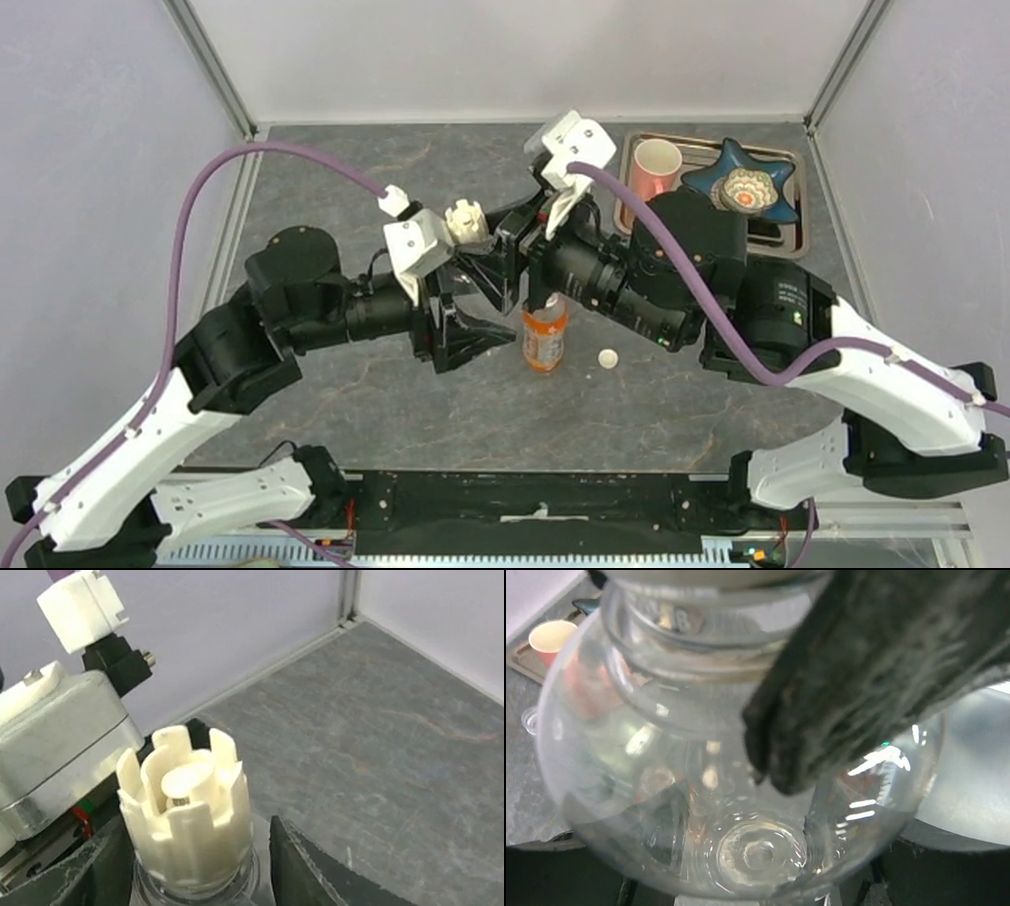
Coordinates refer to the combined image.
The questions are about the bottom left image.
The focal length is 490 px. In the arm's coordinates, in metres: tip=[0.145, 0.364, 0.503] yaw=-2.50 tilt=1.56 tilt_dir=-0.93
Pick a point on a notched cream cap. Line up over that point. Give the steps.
Notched cream cap: at (183, 800)
Spot straight below the gripper: (202, 826)
Gap right in the picture ≈ 0.002 m
Gap up in the picture ≈ -0.016 m, ignoring height (the point only appears above the landing spot because of the viewpoint)
Picture right, in the arm's axes = (cos(yaw), sin(yaw)) = (cos(-2.50), sin(-2.50)) = (-0.801, -0.598)
Picture up, in the arm's axes = (-sin(yaw), cos(yaw)) = (0.598, -0.801)
Move = gap right · picture right + gap up · picture up = 0.002 · (-0.801, -0.598) + (-0.016) · (0.598, -0.801) = (-0.011, 0.012) m
Target = tip + move = (0.145, 0.364) + (-0.011, 0.012) = (0.134, 0.376) m
Length of the move = √((-0.011)² + 0.012²) = 0.016 m
Already lined up (within 0.02 m)? 0.016 < 0.02, so yes
